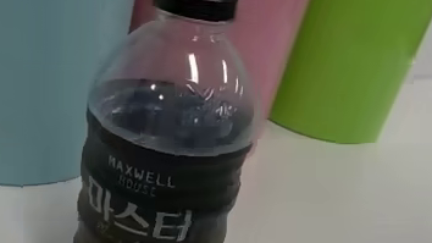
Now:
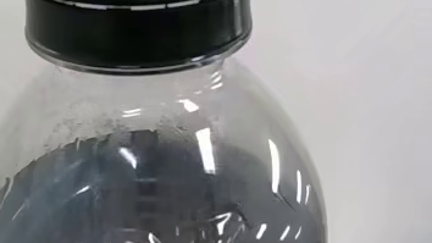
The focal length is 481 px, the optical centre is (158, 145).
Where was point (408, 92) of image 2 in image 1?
out of view
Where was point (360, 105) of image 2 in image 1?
out of view
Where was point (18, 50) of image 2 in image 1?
out of view
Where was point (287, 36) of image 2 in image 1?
out of view
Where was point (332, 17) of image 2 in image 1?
out of view
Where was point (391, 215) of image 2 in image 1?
out of view
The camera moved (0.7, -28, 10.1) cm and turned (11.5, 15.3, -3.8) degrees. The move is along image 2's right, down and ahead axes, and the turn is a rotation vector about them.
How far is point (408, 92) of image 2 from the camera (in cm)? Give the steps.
Match in image 1: out of view, so can't triangulate
Depth ≈ 58.5 cm
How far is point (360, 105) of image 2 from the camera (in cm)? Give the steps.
Match in image 1: out of view, so can't triangulate
Depth ≈ 52.7 cm
